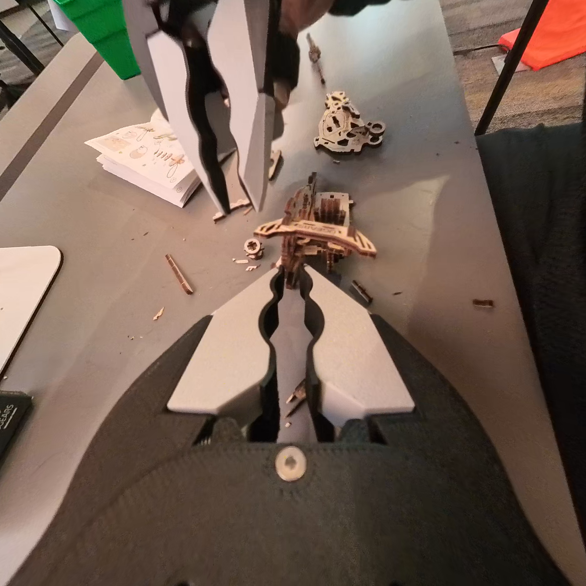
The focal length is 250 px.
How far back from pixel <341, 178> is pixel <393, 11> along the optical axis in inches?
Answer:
About 3.5 in
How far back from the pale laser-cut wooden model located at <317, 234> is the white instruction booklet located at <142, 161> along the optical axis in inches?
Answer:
About 5.4 in
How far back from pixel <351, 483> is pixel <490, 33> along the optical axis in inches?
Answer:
About 48.2 in
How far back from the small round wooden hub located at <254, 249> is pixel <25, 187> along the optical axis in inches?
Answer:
About 6.0 in
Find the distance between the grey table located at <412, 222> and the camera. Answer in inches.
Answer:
About 7.1 in
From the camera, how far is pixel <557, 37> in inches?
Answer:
About 41.4 in
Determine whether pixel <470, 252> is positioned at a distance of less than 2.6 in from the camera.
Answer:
No
